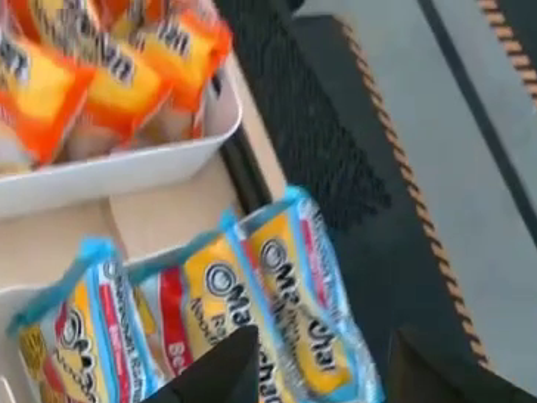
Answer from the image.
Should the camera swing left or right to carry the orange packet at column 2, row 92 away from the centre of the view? Right
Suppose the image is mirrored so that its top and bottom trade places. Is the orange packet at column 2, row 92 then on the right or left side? Left
